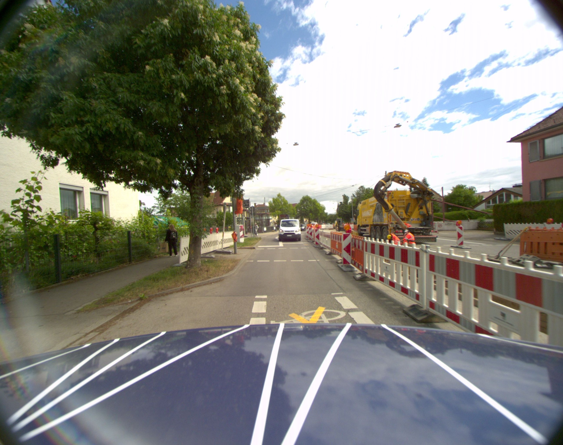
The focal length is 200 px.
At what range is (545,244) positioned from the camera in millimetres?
6115

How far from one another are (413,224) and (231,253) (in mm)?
11899

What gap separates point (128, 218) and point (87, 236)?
284cm

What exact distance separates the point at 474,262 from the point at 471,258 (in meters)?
1.02

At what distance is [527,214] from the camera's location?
44.0 feet

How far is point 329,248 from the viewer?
969 cm

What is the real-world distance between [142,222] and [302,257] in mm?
10389

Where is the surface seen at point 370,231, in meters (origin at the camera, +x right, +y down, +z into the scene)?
(7.90, 0.60, 17.83)

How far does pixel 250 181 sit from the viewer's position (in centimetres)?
914

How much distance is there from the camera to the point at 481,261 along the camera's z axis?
8317 mm

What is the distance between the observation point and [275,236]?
84.9 feet

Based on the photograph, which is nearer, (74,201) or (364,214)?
(74,201)

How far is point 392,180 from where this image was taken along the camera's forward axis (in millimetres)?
11381

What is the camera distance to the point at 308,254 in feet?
36.0

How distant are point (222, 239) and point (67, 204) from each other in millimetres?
6993

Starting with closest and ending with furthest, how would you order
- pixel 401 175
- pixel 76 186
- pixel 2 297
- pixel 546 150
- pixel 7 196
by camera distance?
pixel 2 297, pixel 7 196, pixel 76 186, pixel 401 175, pixel 546 150

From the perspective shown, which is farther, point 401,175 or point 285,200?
point 285,200

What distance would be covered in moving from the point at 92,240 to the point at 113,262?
1.35 meters

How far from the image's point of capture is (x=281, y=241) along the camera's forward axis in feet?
57.3

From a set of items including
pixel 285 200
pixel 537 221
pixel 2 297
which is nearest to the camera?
pixel 2 297

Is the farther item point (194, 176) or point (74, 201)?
point (74, 201)

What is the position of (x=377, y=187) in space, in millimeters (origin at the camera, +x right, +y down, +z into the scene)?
(5417, -2097, 11260)

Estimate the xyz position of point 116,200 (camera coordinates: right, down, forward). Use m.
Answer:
(-9.25, -1.36, 11.00)
